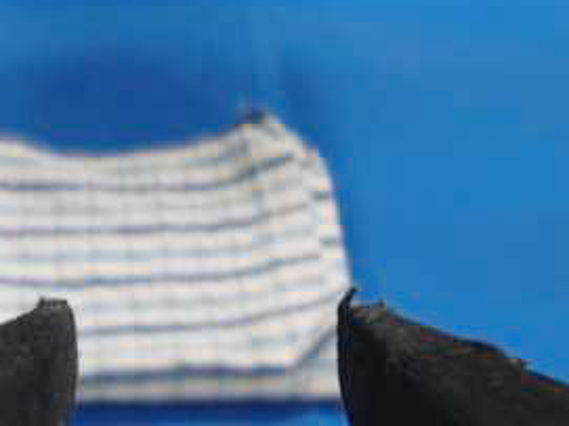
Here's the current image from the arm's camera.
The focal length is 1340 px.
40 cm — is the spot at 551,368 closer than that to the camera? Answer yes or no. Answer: no
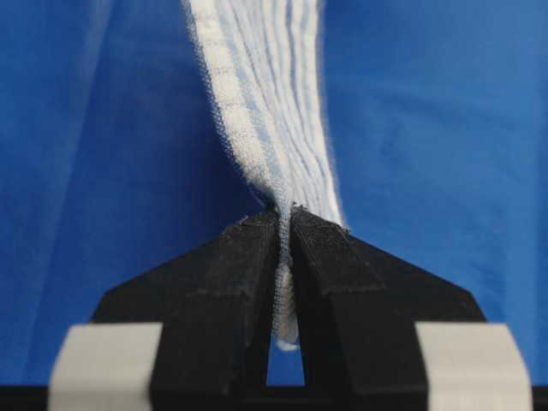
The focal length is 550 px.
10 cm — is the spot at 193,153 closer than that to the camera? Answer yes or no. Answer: no
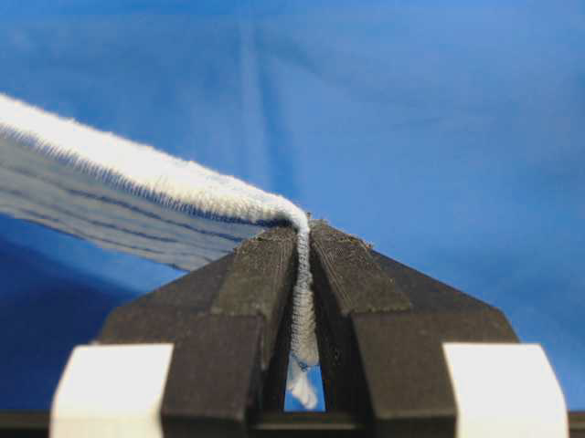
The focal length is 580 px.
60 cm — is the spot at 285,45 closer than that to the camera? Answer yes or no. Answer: yes
